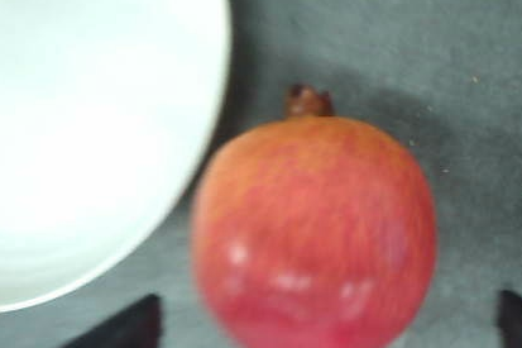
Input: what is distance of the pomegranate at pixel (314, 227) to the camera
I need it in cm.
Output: Roughly 14.6 centimeters.
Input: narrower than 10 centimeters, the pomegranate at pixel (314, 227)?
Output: yes
